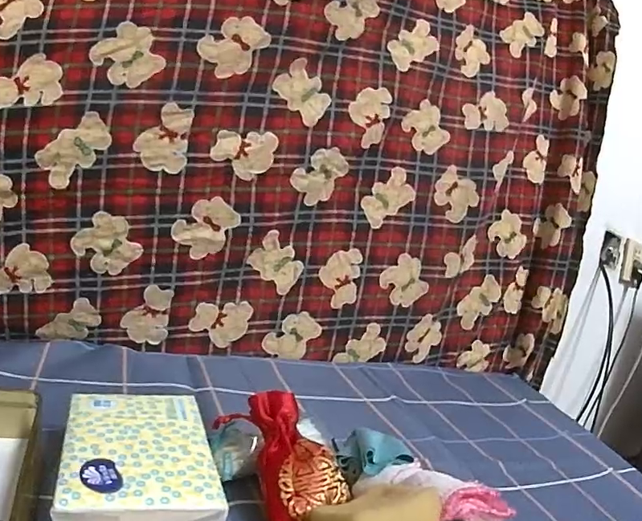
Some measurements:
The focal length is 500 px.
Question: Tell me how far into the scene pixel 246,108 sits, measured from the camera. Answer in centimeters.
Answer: 51.9

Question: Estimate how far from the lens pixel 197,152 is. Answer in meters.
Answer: 0.506

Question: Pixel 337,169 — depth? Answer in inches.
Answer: 23.0

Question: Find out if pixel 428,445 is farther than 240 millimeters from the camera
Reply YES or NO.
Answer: YES.

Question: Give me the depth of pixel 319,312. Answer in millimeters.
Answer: 625

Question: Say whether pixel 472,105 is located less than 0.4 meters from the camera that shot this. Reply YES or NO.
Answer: NO.

